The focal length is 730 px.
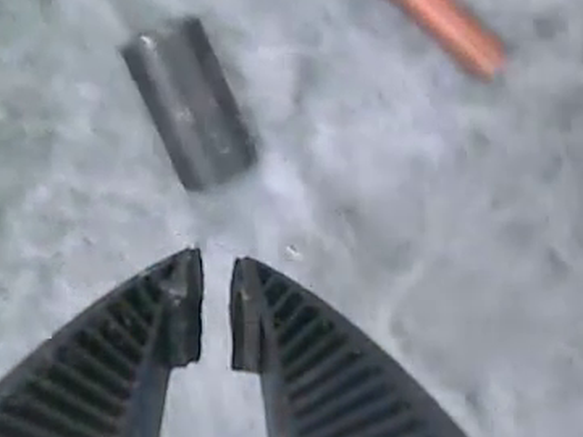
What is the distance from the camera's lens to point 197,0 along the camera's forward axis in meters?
0.150

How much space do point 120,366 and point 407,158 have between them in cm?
8.7

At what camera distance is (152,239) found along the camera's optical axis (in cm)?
16.4

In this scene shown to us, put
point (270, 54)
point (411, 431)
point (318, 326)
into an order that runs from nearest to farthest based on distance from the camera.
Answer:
point (411, 431) → point (318, 326) → point (270, 54)

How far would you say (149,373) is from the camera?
0.104 meters

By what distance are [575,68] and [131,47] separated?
9.6 centimetres

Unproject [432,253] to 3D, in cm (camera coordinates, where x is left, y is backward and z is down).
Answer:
(-3.2, -17.0, 0.8)

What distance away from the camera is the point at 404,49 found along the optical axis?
0.156 metres

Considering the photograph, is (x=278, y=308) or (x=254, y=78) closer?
(x=278, y=308)

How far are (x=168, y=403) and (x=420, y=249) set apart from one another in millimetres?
70

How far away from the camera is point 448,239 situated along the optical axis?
16.9 centimetres

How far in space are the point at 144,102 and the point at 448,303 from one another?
3.30 inches

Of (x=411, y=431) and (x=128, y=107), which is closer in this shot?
(x=411, y=431)

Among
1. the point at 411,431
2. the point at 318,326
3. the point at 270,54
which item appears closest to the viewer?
the point at 411,431

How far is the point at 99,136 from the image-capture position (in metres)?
0.156

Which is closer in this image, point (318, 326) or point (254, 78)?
point (318, 326)

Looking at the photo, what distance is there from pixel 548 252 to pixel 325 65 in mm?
68

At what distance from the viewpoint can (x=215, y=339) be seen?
0.172 m

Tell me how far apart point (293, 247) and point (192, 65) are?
0.049 m

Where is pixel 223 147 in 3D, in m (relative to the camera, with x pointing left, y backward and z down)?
(0.014, -0.149, -0.015)

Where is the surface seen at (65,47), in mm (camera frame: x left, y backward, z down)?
(48, -151, -36)

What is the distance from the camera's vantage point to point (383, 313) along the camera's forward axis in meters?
0.173

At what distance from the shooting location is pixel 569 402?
0.600 feet
